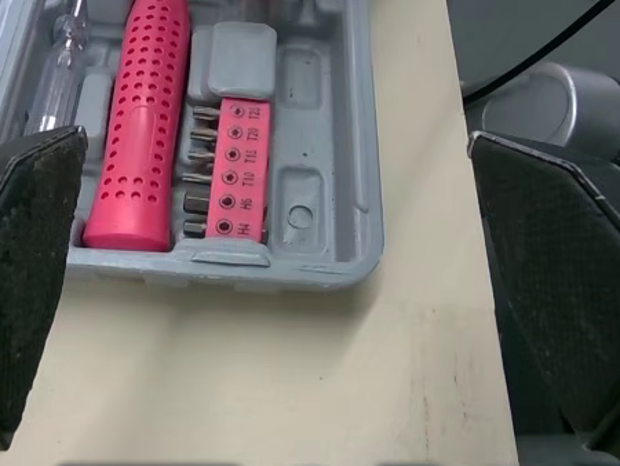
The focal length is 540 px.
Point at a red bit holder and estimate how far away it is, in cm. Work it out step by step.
Location: (236, 210)
Edge pixels: (214, 166), (266, 172)
Span in pixels = √((266 − 214)² + (172 − 166)²) = 52 px
Real span ≈ 1.6 cm
Depth = focal length × real span ÷ span in pixels = 540 × 1.6 ÷ 52 = 16.6 cm
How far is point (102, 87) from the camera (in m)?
0.176
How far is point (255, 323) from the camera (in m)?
0.156
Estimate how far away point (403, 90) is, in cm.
20.0
